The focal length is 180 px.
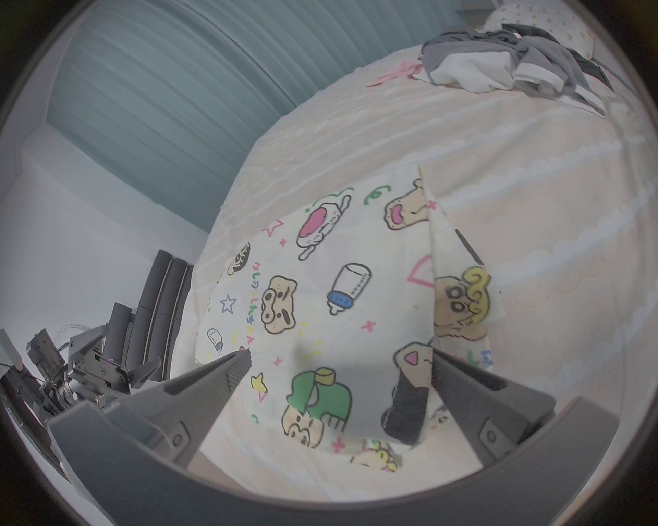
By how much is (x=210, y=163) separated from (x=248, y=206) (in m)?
1.411

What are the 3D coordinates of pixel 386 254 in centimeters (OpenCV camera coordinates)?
(3.4, -0.5, 10.0)

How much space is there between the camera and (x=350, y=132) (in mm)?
292

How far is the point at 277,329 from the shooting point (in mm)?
136

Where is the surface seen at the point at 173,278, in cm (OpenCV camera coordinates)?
(-151.3, 14.5, 137.8)

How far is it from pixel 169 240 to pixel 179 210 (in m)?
0.357

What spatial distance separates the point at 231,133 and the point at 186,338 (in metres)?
1.497

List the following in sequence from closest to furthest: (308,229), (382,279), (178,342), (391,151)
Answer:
1. (382,279)
2. (308,229)
3. (391,151)
4. (178,342)

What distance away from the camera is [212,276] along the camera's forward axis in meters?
0.371

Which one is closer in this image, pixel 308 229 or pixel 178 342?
pixel 308 229

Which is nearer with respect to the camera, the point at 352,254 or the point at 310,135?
the point at 352,254

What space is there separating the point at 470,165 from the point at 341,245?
15.7 centimetres

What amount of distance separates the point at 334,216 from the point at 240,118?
153.5cm

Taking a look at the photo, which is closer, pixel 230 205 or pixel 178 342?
pixel 178 342

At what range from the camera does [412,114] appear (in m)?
0.215

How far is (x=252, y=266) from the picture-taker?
0.168 m

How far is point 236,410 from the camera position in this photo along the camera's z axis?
0.157m

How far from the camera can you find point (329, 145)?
0.314 meters

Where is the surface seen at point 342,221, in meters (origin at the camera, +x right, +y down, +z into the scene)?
(0.010, -0.030, 0.126)

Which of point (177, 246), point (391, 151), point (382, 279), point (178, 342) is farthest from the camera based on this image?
point (177, 246)

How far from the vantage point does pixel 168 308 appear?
1.241 m

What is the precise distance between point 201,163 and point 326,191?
169.9 centimetres

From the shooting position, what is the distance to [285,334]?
0.427ft
